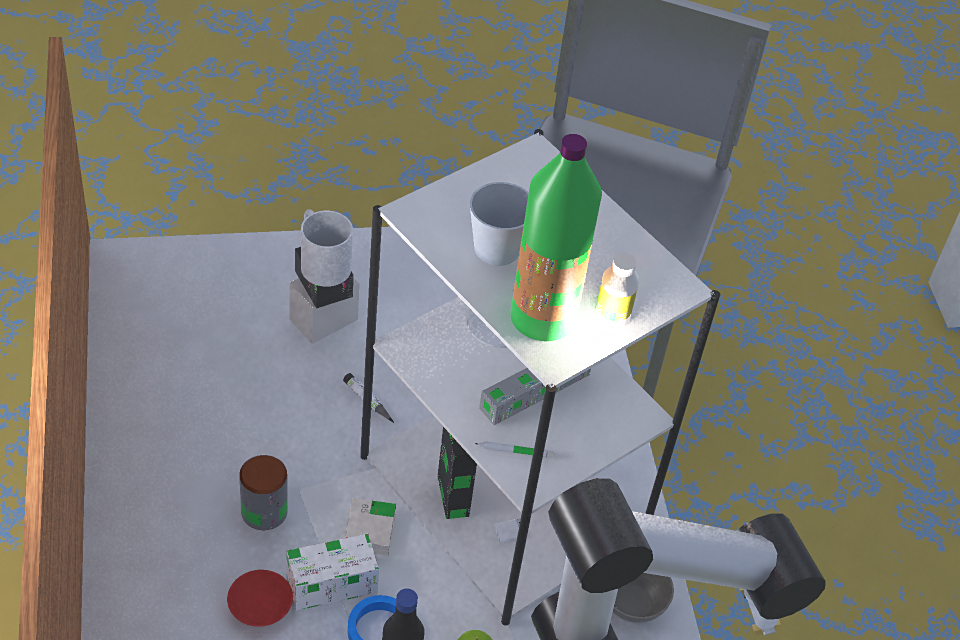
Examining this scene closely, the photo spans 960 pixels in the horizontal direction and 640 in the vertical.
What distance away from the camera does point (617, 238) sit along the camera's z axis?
219.6 centimetres

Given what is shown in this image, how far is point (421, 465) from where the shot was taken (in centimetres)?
262.3

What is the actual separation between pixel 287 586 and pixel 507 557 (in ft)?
1.152

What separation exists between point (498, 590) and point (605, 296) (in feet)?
2.094

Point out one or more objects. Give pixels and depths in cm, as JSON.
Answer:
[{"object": "cup", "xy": [498, 221], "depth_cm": 216.7}]

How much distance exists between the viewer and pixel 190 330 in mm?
2780

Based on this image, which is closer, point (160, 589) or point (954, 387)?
point (160, 589)

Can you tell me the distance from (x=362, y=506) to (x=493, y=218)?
0.611 meters

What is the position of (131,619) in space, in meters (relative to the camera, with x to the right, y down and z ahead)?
(-0.529, 0.454, 2.401)

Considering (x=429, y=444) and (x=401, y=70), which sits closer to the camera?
(x=429, y=444)

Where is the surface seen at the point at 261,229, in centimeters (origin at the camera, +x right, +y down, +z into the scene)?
(-53.7, -22.2, 388.9)

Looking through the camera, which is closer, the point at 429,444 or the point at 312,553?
the point at 312,553

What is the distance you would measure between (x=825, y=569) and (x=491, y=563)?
114.0 centimetres

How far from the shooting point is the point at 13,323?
11.905 feet

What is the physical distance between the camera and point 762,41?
322.9 centimetres

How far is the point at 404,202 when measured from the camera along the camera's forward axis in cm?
220.6

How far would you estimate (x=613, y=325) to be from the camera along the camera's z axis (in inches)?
81.97

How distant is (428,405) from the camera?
2.341 meters
